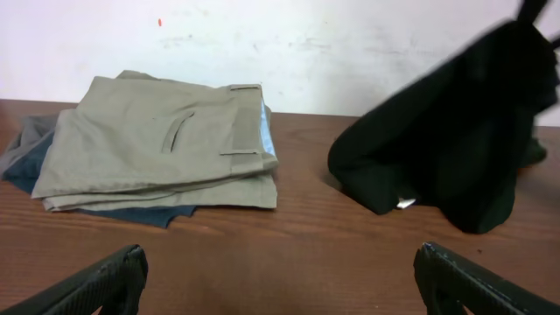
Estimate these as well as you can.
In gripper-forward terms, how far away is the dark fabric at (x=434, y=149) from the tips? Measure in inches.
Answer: 9.1 inches
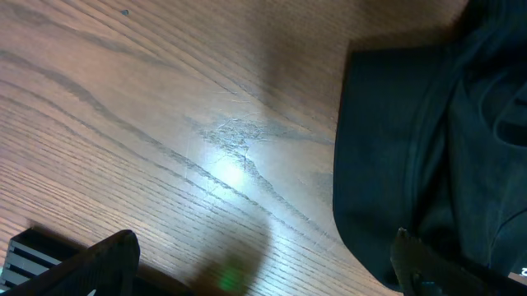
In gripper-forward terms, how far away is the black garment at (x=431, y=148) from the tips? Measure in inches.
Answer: 5.0 inches
